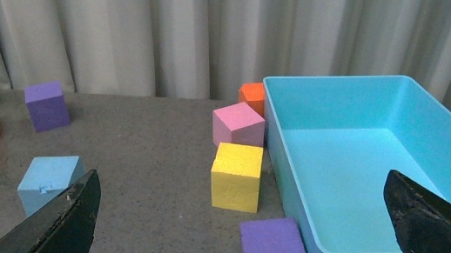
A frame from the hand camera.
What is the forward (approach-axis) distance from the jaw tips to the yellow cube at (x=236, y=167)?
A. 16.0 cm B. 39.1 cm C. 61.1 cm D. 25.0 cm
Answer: D
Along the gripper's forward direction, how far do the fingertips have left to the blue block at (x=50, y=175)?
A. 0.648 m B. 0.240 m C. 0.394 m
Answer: B
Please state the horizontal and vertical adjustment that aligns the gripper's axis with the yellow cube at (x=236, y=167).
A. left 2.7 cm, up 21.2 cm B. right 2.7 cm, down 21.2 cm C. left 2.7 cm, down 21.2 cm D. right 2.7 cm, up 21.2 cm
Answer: B
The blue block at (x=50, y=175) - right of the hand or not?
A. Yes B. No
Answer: B
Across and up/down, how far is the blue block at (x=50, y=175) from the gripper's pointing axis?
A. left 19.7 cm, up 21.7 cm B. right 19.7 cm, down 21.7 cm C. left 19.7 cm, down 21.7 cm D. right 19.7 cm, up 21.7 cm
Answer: C
